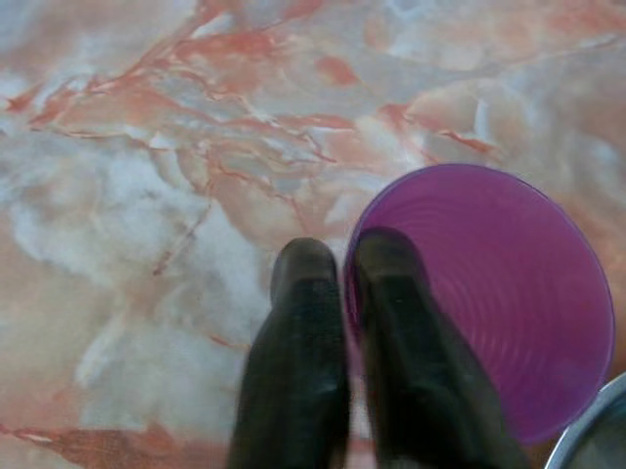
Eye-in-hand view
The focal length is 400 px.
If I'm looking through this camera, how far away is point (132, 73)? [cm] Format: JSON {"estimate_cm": 23.0}
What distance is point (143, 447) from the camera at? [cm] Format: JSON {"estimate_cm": 15.7}
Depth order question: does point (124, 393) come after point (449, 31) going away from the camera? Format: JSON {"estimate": false}
